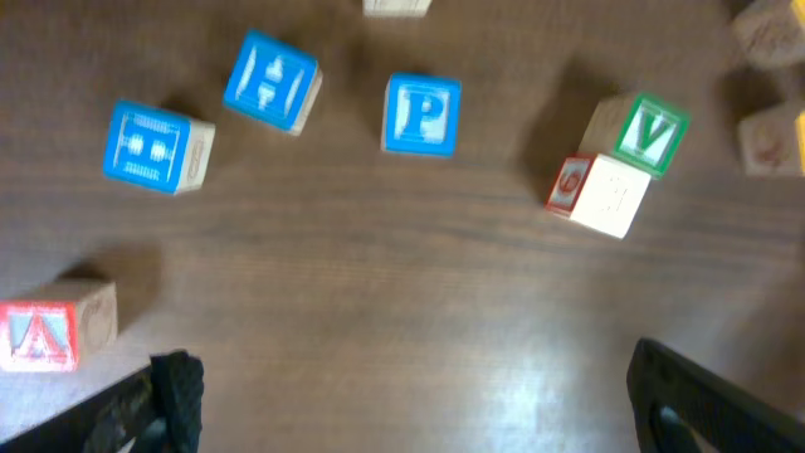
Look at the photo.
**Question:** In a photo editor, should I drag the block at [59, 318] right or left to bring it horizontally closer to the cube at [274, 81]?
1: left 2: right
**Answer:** 2

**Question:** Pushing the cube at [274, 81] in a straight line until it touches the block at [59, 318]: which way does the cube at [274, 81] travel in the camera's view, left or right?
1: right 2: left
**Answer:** 2

